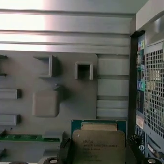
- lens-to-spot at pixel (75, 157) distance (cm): 15.7
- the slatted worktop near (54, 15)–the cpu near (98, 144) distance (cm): 27.5
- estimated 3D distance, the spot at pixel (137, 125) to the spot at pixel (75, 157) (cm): 21.8
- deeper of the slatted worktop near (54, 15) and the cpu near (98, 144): slatted worktop
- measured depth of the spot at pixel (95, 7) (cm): 35.5
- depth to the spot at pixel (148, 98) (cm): 28.8
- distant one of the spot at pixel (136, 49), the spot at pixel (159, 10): spot at pixel (136, 49)
